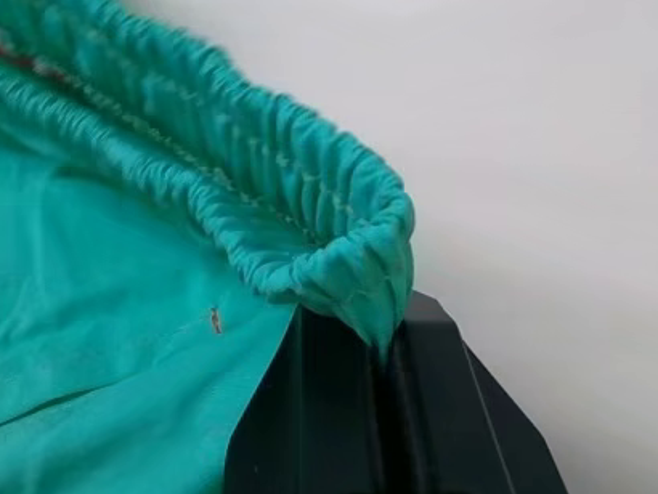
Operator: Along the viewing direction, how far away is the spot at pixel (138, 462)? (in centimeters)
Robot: Looks like 10.4 centimeters.
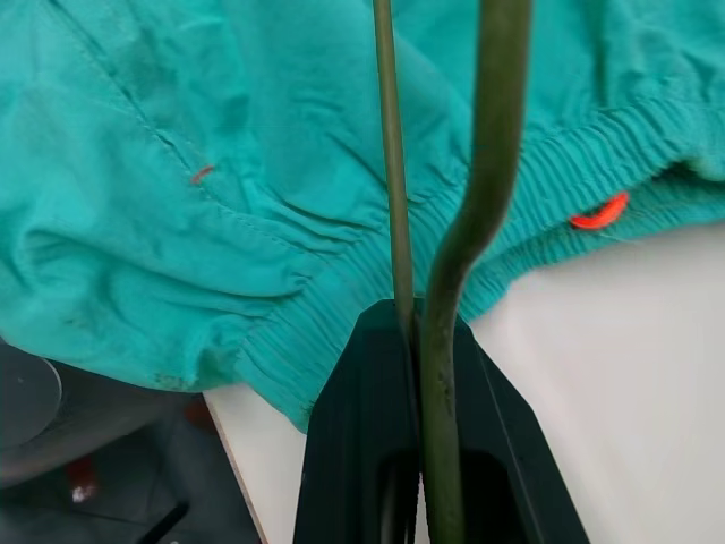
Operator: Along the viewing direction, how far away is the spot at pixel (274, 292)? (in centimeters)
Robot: Looks like 11.4 centimeters.
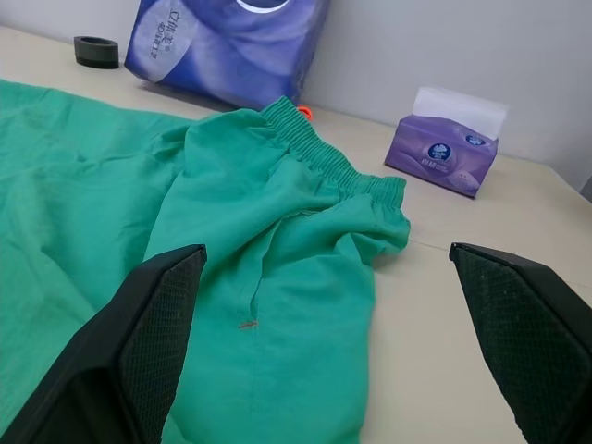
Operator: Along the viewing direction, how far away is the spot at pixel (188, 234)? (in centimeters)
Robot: Looks like 22.4 centimeters.
